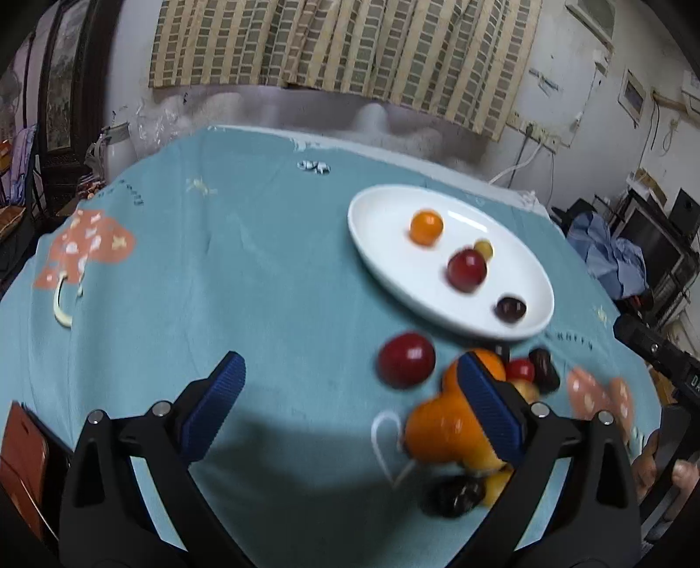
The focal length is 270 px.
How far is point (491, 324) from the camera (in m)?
0.23
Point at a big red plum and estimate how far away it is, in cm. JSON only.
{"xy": [406, 360], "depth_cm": 15.9}
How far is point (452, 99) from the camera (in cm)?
73.0
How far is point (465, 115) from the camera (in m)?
0.75
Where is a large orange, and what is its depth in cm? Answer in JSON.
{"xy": [442, 430], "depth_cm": 11.9}
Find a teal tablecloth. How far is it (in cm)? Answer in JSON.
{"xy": [245, 279], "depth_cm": 20.8}
